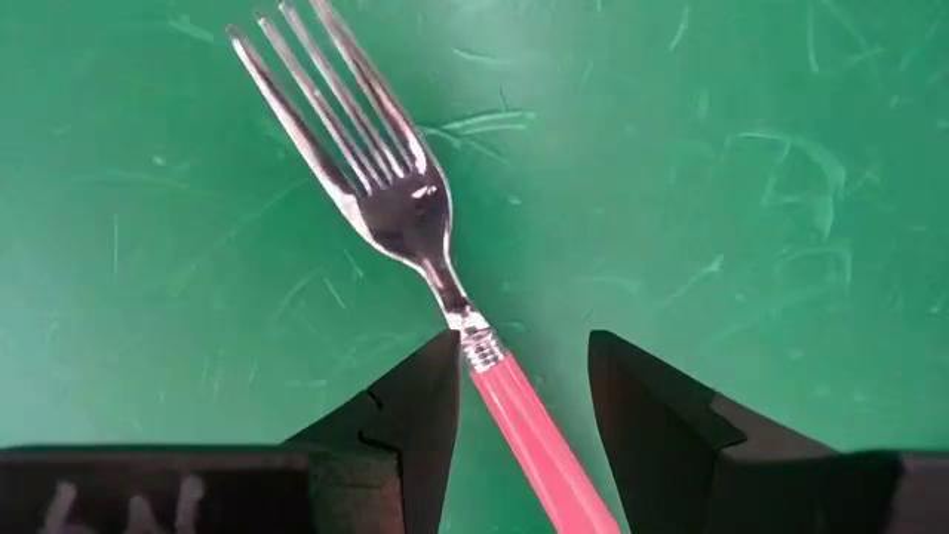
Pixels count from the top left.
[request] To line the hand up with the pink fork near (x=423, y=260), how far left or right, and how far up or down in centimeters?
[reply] 2.6 cm to the left, 1.4 cm up
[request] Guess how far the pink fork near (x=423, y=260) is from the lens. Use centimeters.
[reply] around 12.5 cm
